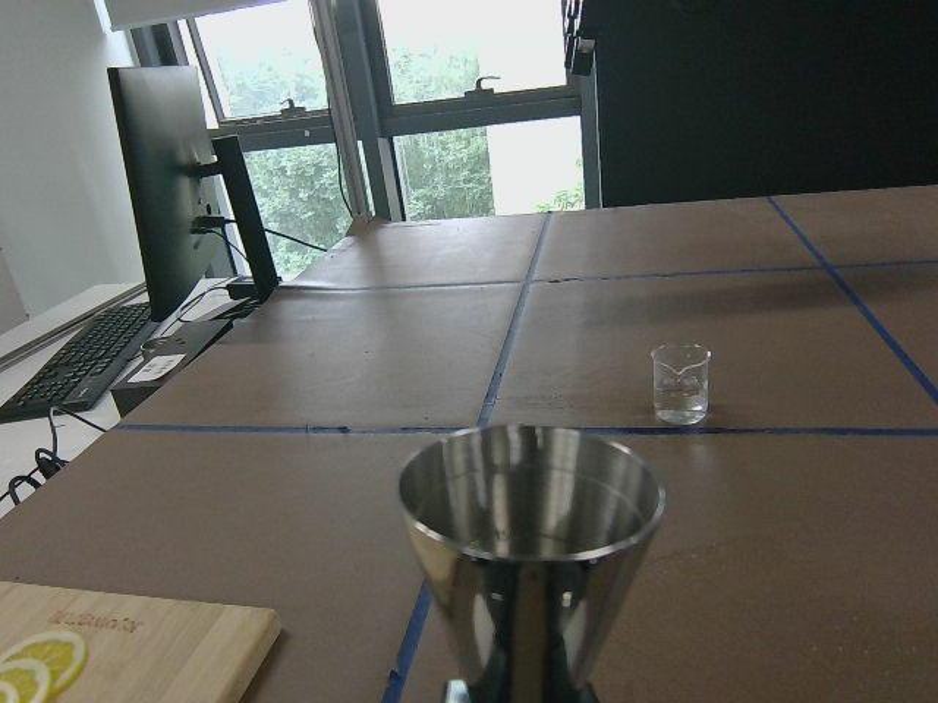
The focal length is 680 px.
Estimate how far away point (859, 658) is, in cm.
36.2
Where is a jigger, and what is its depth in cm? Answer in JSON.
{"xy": [538, 601], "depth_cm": 18.9}
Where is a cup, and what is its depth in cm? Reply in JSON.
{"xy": [685, 394], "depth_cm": 58.1}
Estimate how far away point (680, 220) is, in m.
1.100
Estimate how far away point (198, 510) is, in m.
0.540
